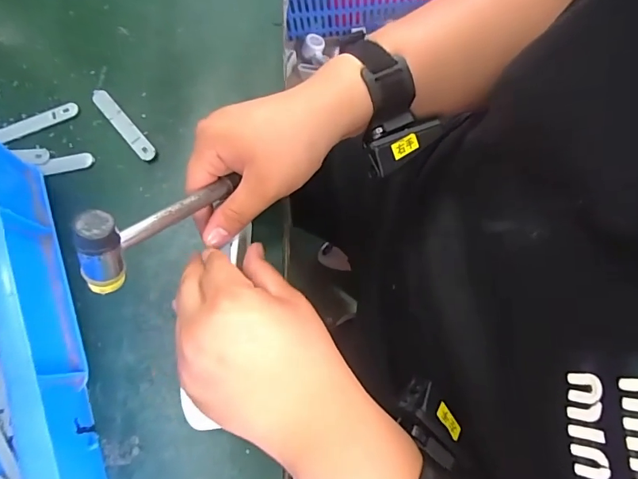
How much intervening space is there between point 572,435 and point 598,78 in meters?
0.181

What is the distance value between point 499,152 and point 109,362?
1.133 feet

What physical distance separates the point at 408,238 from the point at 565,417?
221 millimetres

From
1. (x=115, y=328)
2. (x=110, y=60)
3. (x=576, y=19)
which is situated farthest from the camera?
(x=110, y=60)

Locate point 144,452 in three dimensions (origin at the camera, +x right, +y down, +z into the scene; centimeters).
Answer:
(-13.8, 16.8, 34.1)

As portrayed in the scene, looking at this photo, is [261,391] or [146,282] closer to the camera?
[261,391]

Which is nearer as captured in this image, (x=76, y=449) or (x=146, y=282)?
(x=76, y=449)

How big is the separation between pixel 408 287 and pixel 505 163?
0.152 metres

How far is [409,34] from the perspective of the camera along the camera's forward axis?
32.2 centimetres

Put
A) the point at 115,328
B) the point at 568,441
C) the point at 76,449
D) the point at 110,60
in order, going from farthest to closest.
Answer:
the point at 110,60 > the point at 115,328 > the point at 76,449 > the point at 568,441

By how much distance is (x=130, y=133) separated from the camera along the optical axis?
402 millimetres

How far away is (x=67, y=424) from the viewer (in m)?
0.320

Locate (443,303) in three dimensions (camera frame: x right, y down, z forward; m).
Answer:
(0.100, 0.051, 0.341)

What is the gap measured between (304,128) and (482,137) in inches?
5.04

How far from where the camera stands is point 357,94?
30.7cm

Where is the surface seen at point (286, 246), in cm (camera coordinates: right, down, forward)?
(-2.7, 0.6, 36.6)

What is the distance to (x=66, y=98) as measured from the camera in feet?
1.387

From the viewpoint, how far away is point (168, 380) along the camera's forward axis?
34.9 cm

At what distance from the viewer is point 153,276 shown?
37.3 cm

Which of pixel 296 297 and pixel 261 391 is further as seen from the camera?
pixel 296 297

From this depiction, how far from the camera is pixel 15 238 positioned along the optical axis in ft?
1.116

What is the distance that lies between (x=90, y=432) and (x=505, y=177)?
0.368m

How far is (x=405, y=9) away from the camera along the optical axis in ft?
3.752
